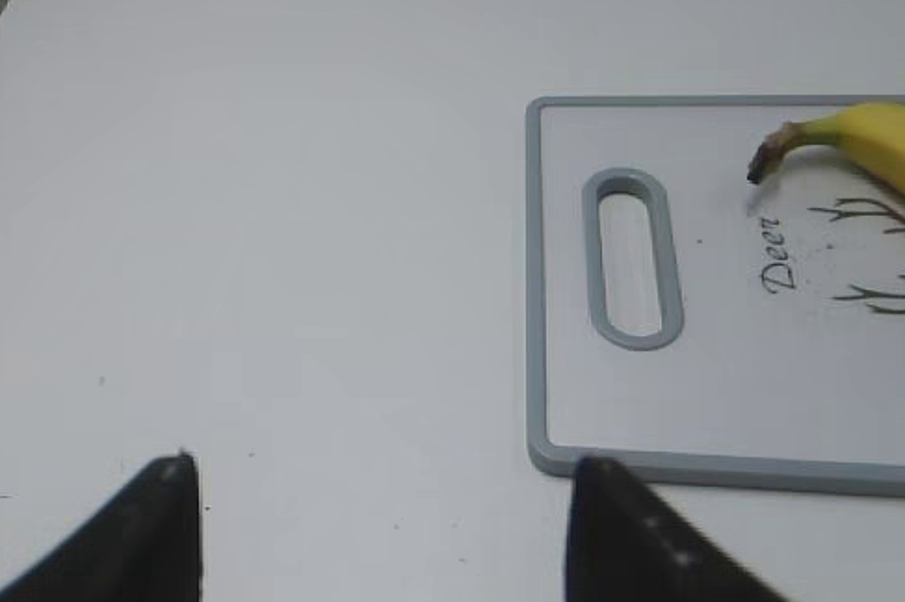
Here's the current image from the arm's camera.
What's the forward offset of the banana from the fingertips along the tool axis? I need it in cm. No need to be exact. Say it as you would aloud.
thirty-two centimetres

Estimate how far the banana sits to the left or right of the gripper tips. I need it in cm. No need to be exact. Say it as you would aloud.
twenty-four centimetres right

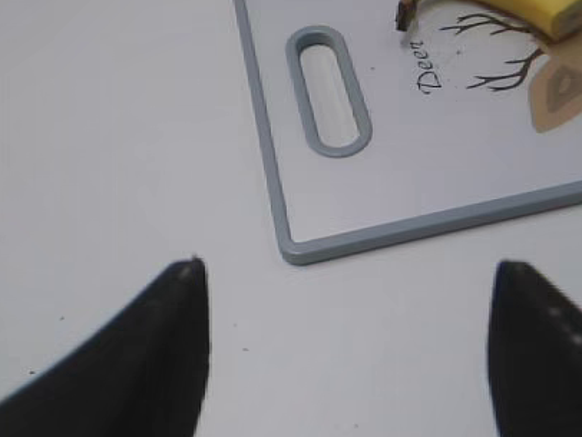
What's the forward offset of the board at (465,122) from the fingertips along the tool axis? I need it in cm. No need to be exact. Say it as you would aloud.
twenty-nine centimetres

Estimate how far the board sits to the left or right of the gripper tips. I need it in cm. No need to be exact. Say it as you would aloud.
seven centimetres right

